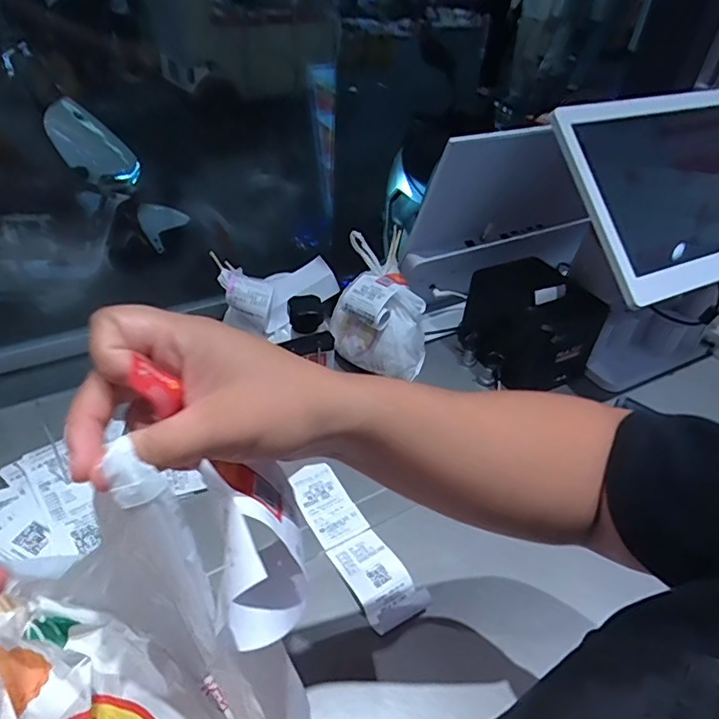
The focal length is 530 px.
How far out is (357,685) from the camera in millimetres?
449

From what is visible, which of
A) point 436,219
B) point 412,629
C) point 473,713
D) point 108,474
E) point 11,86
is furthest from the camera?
point 11,86

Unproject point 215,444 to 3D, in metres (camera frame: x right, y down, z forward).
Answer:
(-0.059, 0.035, 0.218)

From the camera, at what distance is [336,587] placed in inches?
20.13

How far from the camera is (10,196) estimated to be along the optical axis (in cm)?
216.6

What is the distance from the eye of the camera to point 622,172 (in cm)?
76.5

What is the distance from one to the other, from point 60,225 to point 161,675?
2.42 metres

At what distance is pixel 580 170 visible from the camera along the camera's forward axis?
604mm

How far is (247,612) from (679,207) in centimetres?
92.2

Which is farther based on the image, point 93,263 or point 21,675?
point 93,263

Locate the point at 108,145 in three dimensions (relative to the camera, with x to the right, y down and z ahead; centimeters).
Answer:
(-111.1, -95.0, 235.7)

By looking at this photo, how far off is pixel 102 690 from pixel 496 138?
61.1cm

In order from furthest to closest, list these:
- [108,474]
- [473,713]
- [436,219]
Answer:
[436,219] → [473,713] → [108,474]

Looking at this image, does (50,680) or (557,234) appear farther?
(557,234)

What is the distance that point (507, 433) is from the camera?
11.39 inches

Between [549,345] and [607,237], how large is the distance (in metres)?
0.15

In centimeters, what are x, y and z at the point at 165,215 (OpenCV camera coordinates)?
(-90.6, -67.0, 247.7)

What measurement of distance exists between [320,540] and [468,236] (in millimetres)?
498

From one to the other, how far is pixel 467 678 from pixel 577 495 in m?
0.26

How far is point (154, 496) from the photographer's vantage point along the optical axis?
211mm

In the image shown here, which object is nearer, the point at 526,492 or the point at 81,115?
the point at 526,492

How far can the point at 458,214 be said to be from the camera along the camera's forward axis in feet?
2.51

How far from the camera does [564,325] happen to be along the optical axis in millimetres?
660
